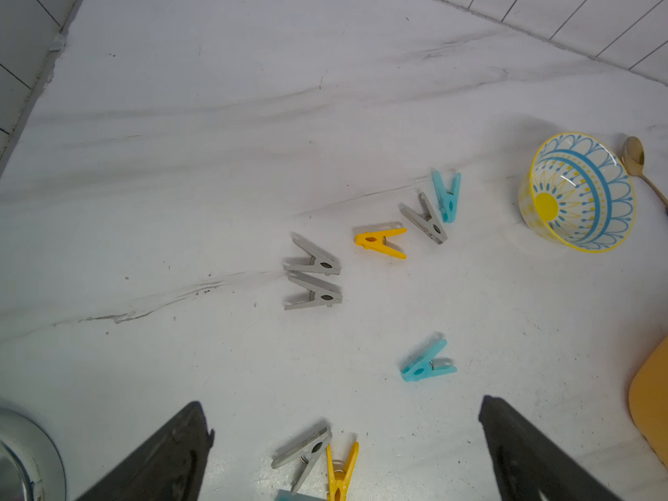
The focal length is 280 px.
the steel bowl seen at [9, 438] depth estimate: 21.1 centimeters.
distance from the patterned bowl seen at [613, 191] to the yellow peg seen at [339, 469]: 39.1 centimeters.
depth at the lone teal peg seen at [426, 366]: 27.8 centimeters.
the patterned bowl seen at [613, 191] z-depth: 30.4 centimeters.
